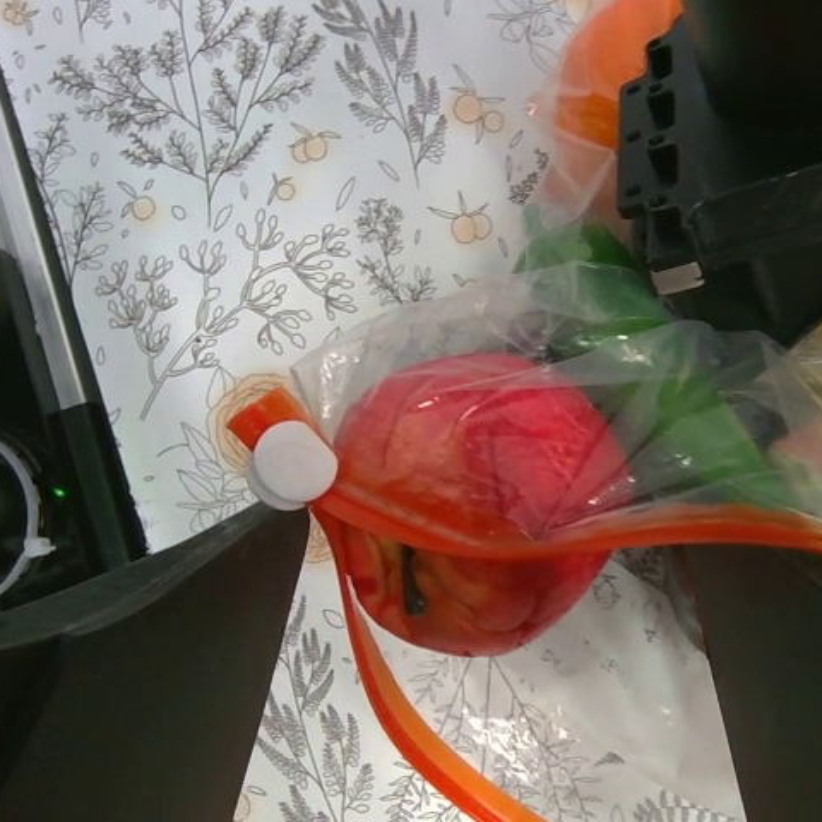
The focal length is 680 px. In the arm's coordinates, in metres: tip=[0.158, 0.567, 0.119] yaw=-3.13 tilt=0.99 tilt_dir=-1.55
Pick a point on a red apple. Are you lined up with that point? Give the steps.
Red apple: at (464, 497)
Going straight down, the gripper lands at: (492, 504)
Error right in the image ≈ -0.006 m
Error up in the image ≈ 0.001 m
Image right, in the arm's axes = (cos(yaw), sin(yaw)) = (cos(-3.13), sin(-3.13)) = (-1.000, -0.012)
Image up, in the arm's axes = (-sin(yaw), cos(yaw)) = (0.012, -1.000)
Move = error right × image right + error up × image up = -0.006 × (-1.000, -0.012) + 0.001 × (0.012, -1.000) = (0.006, -0.001) m
Target = tip + move = (0.158, 0.567) + (0.006, -0.001) = (0.164, 0.566) m
Distance to move = √(0.006² + (-0.001)²) = 0.006 m
Lined up (within 0.02 m)? 0.006 < 0.02, so yes
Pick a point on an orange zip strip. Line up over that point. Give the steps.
Orange zip strip: at (636, 535)
Going straight down, the gripper lands at: (492, 504)
Error right in the image ≈ 0.028 m
Error up in the image ≈ -0.006 m
Image right, in the arm's axes = (cos(yaw), sin(yaw)) = (cos(-3.13), sin(-3.13)) = (-1.000, -0.012)
Image up, in the arm's axes = (-sin(yaw), cos(yaw)) = (0.012, -1.000)
Move = error right × image right + error up × image up = 0.028 × (-1.000, -0.012) + (-0.006) × (0.012, -1.000) = (-0.028, 0.006) m
Target = tip + move = (0.158, 0.567) + (-0.028, 0.006) = (0.130, 0.573) m
Distance to move = √((-0.028)² + 0.006²) = 0.029 m
Lined up to begin with (within 0.02 m)? 0.029 ≥ 0.02, so no
